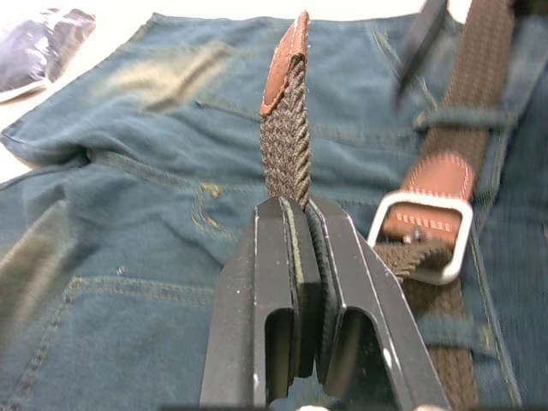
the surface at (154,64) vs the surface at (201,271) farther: the surface at (154,64)
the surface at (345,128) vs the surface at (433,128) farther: the surface at (345,128)
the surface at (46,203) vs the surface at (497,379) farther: the surface at (46,203)
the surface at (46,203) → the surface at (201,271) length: 15.1 cm
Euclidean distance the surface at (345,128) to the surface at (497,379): 17.8 cm
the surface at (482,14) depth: 24.1 cm
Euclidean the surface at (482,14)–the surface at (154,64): 33.7 cm
